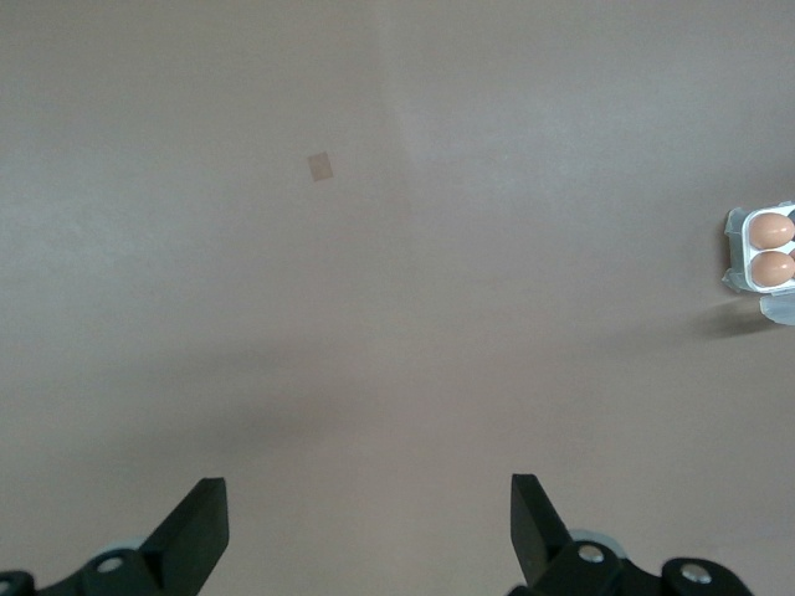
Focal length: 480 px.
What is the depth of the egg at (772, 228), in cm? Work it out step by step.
Physical size ≈ 3.9 cm
Endpoints: (772, 212), (772, 247)
Size in pixels = 247 - 212 = 35 px
Distance from the camera = focal length × physical size / size in pixels = 480 × 3.9 / 35 = 53.5 cm
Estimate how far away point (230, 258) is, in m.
0.568
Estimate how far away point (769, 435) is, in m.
0.620
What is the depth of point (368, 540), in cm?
62.2
